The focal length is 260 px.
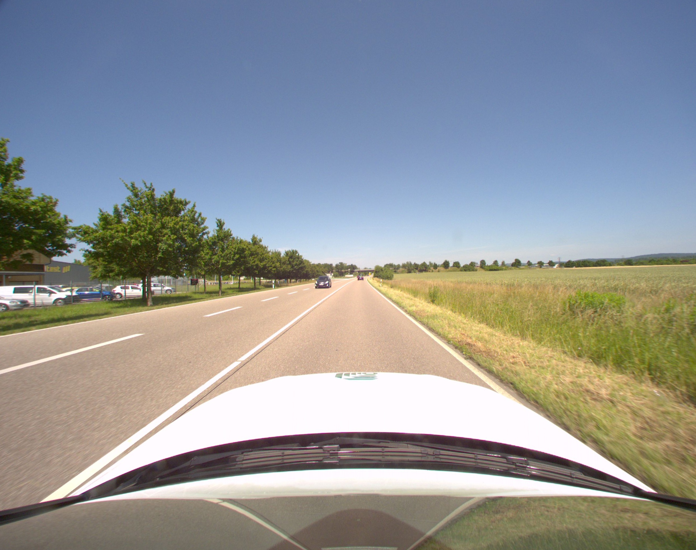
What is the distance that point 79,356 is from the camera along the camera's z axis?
514 cm

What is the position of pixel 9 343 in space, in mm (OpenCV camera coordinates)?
(-8226, 1666, 6238)

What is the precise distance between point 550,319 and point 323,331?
5.67 m

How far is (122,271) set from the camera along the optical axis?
2130 cm

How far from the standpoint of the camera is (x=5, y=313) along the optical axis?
1695cm

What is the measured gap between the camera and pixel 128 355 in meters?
5.16

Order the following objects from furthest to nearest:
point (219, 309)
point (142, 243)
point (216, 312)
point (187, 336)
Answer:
point (142, 243) > point (219, 309) > point (216, 312) > point (187, 336)

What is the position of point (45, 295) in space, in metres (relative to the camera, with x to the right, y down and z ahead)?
(-26.90, 1.91, 22.79)

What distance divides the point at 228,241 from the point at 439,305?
2466 cm

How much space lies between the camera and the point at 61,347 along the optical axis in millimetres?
5862

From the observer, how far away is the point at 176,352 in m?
5.29

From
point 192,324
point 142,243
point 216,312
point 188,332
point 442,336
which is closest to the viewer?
point 442,336

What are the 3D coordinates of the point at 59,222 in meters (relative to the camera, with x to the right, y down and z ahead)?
(-12.32, -2.10, 10.92)

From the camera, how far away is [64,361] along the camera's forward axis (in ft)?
16.1

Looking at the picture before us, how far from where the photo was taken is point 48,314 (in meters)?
16.7

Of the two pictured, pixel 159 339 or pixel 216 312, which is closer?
pixel 159 339

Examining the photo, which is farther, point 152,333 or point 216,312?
point 216,312

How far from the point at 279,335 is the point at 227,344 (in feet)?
4.24

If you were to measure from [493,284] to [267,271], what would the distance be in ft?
95.3

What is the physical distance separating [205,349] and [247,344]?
2.70 feet

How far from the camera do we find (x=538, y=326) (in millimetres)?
6581

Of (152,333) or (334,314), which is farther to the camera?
(334,314)

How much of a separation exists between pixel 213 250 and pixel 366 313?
24213 mm
